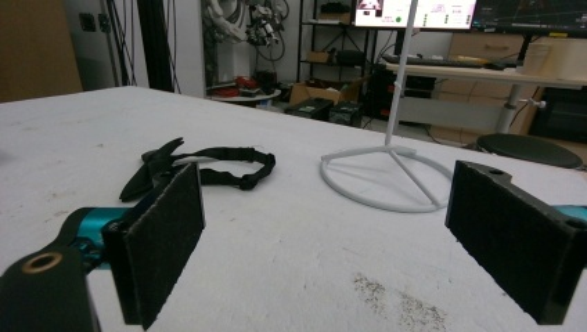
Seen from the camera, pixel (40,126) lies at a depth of 39.5 centimeters.
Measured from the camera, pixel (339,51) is 298.0 centimeters away.
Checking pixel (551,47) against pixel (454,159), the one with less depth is pixel (454,159).
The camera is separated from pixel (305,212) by 24.1 centimeters.
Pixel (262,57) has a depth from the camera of 358.2 centimeters.
